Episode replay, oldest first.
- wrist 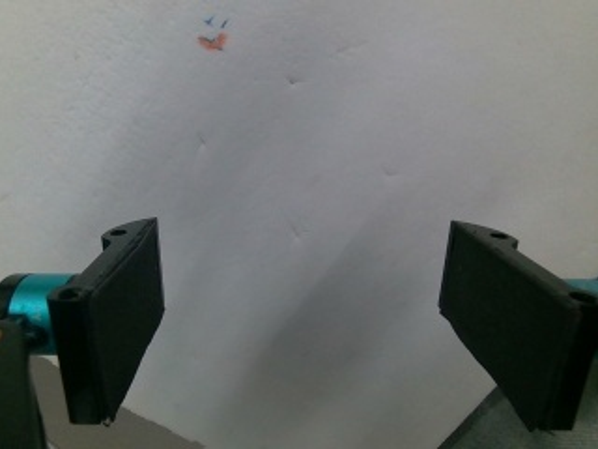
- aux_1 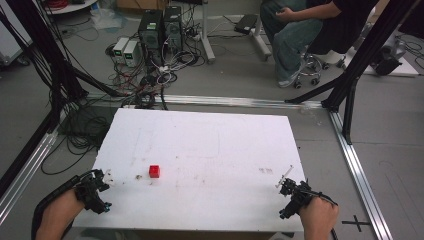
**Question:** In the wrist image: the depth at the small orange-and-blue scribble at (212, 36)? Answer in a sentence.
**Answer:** The estimated depth of the small orange-and-blue scribble at (212, 36) from the camera is 5.2 inches.

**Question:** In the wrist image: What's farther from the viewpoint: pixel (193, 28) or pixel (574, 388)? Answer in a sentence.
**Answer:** Of pixel (193, 28) and pixel (574, 388), the one sitting further away is pixel (193, 28).

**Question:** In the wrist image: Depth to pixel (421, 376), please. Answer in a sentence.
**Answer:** Along the camera's viewing axis, pixel (421, 376) is 5.9 inches out.

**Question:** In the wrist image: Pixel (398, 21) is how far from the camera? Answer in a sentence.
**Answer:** Along the camera's viewing axis, pixel (398, 21) is 5.1 inches out.

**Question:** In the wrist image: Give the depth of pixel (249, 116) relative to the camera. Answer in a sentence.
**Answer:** The photo places pixel (249, 116) at a depth of 5.4 inches.

